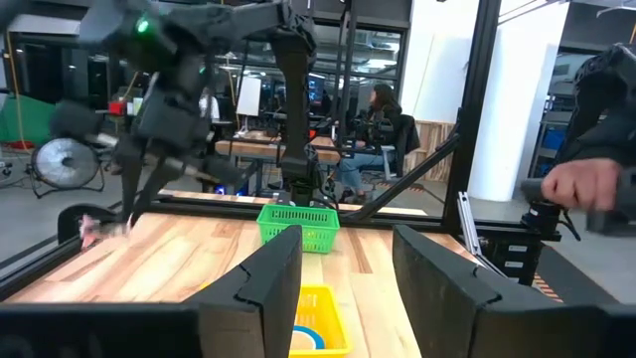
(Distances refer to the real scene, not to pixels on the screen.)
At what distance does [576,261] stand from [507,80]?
2.112 meters

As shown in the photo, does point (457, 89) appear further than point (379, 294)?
Yes

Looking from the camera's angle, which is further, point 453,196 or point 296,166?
point 453,196

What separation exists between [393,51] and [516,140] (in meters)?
2.070

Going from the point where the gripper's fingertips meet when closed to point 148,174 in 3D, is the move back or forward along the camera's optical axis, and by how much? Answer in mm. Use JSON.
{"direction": "forward", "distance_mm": 239}

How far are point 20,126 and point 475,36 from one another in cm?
563.3

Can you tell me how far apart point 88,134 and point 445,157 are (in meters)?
0.675

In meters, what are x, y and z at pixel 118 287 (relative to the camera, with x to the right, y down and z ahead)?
(-0.280, 0.147, 0.443)

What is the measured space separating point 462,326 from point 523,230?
0.877 metres

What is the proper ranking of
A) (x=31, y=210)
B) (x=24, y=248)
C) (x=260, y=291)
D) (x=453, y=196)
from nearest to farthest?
(x=260, y=291)
(x=453, y=196)
(x=24, y=248)
(x=31, y=210)

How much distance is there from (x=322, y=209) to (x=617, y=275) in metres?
3.118

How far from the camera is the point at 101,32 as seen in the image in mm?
295

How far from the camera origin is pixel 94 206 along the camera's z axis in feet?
2.007

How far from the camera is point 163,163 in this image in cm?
34.2

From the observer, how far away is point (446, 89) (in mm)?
4557

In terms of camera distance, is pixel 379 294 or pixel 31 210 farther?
pixel 31 210

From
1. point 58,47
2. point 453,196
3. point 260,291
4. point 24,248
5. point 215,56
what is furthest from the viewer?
point 58,47

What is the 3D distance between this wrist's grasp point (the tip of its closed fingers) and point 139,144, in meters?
0.299

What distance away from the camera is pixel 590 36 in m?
4.432

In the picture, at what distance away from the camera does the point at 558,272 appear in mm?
2506

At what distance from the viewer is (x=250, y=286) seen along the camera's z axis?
64mm

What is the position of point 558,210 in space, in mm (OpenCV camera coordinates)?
(578, 68, 772)

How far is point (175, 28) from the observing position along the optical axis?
1.115 ft

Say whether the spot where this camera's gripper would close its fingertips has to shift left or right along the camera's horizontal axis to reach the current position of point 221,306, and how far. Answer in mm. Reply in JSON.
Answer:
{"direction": "left", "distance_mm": 23}

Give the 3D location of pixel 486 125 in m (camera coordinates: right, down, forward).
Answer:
(2.019, -0.685, 3.892)

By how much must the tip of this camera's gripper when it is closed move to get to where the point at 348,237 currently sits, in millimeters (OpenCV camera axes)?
(51, 101, 594)

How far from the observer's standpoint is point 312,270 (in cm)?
54.6
